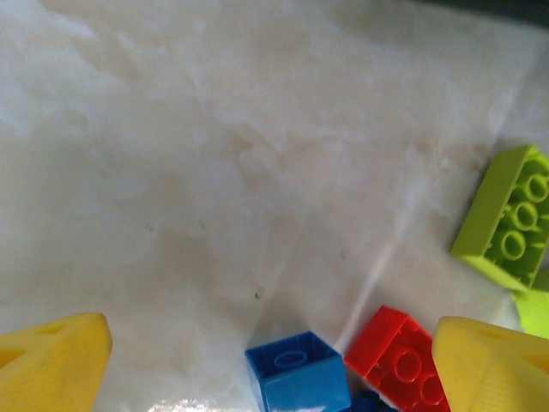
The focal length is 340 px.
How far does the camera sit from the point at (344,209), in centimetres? Depth: 16.0 cm.
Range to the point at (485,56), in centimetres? The point at (485,56) sits about 18.8 cm away.
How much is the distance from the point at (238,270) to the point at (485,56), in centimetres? Roughly 18.1 cm.
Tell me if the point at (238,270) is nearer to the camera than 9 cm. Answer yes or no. No
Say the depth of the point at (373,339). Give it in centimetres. Its depth is about 14.8 cm.
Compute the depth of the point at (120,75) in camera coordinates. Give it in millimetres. Maybe 141 mm.
